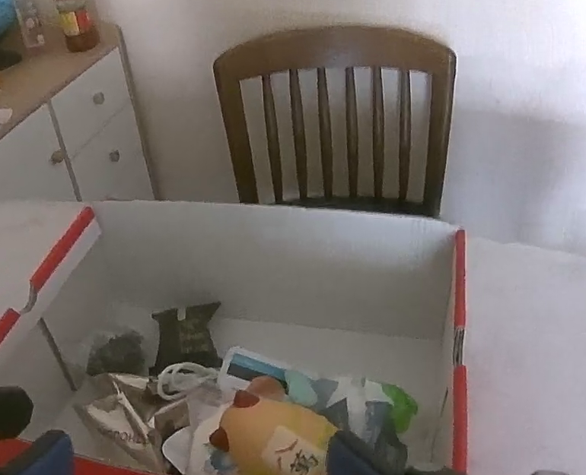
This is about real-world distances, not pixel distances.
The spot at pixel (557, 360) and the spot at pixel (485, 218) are 890 mm apart.
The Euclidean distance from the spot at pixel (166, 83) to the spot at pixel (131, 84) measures 81 mm.
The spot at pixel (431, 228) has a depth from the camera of 373 mm.
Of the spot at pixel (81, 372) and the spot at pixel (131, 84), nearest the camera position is the spot at pixel (81, 372).
